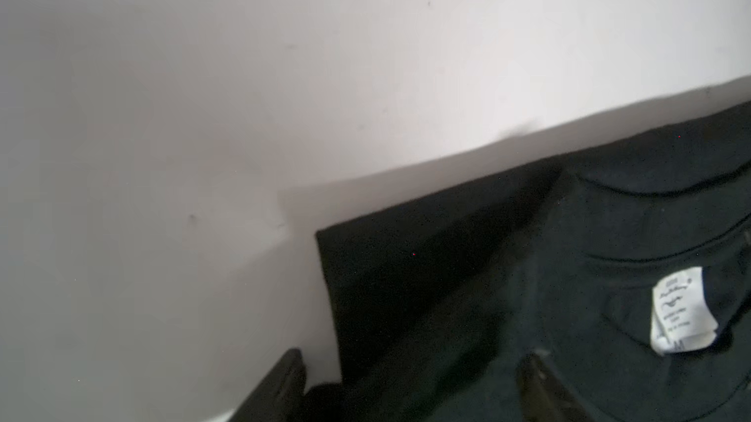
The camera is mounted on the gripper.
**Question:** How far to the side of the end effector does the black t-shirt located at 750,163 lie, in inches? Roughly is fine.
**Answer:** 6 inches to the right

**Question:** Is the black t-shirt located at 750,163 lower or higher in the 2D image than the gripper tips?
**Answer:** higher

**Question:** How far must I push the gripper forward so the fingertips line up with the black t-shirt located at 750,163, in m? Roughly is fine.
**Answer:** 0.07 meters

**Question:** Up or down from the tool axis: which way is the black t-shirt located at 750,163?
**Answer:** up

